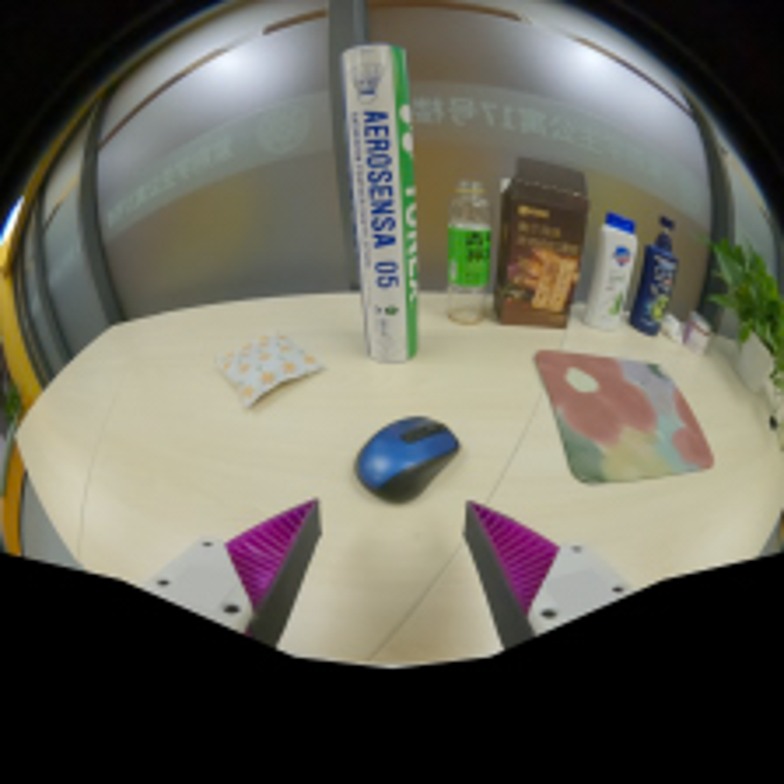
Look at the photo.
the mouse width across	2 in
shallower of the mouse and the small white speckled packet	the mouse
